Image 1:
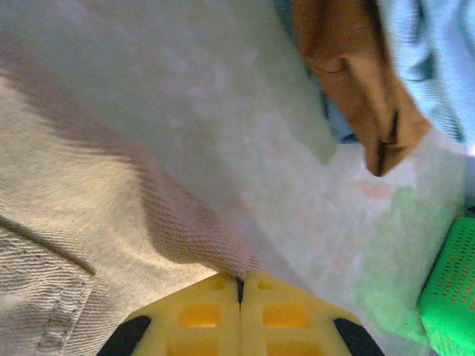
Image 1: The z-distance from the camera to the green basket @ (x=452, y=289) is 0.456 meters.
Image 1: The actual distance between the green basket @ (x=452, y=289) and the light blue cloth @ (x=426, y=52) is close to 0.483 meters.
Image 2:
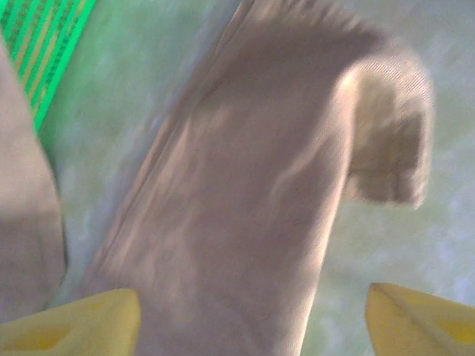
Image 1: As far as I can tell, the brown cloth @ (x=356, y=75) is 0.138 meters from the camera.
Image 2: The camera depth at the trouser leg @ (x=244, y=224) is 0.249 meters.
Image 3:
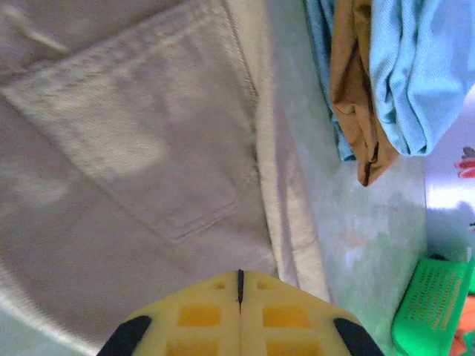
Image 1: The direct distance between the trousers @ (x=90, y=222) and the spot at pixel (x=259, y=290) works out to 0.078 meters.
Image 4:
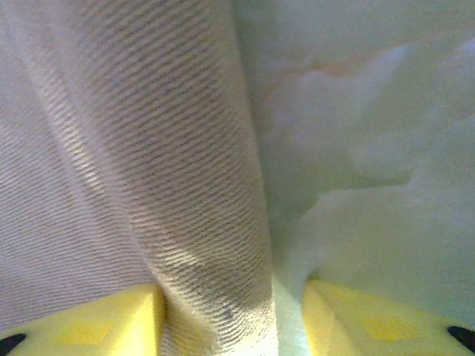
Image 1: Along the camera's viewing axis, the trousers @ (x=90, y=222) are 0.118 meters out.
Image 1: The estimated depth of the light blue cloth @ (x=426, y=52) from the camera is 0.120 meters.
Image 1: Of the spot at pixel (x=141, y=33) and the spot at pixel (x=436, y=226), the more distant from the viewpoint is the spot at pixel (x=436, y=226).
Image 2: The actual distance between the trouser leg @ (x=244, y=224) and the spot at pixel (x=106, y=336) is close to 0.184 meters.
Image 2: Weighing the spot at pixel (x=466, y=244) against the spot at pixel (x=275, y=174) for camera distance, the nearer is the spot at pixel (x=466, y=244).
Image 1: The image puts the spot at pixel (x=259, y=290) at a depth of 0.077 meters.
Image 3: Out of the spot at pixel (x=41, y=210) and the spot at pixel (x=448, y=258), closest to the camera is the spot at pixel (x=41, y=210).
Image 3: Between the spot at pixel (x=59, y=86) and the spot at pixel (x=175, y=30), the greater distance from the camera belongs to the spot at pixel (x=175, y=30).
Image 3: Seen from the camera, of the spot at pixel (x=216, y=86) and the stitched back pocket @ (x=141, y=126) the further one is the spot at pixel (x=216, y=86).
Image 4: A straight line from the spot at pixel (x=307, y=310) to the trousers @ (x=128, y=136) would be 0.064 meters long.
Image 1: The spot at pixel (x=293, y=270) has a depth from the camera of 0.210 meters.
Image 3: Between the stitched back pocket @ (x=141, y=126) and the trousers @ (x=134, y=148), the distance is 0.013 meters.
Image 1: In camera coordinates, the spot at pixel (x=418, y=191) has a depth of 0.360 meters.
